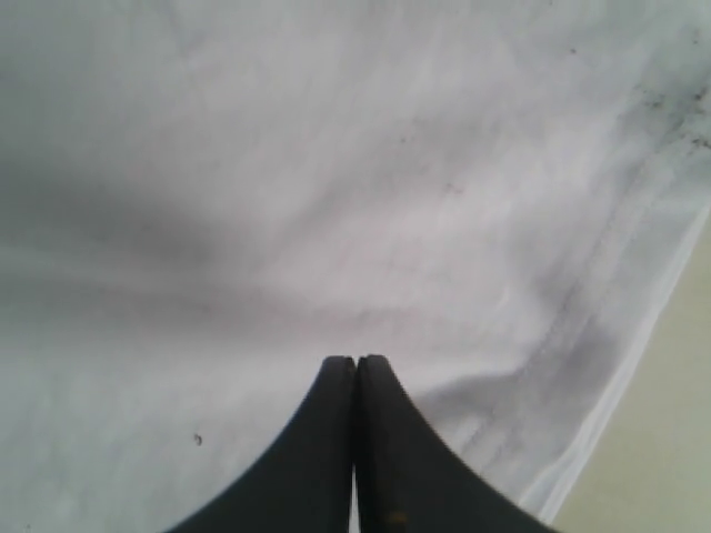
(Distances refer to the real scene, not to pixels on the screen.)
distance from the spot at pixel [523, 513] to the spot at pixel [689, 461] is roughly 12.8 cm
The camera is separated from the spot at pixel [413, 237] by 16.6 cm.
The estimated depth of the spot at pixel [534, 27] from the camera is 16.0 cm.
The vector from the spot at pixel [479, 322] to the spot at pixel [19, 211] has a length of 15.1 cm.
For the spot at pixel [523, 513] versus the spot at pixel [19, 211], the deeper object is the spot at pixel [19, 211].
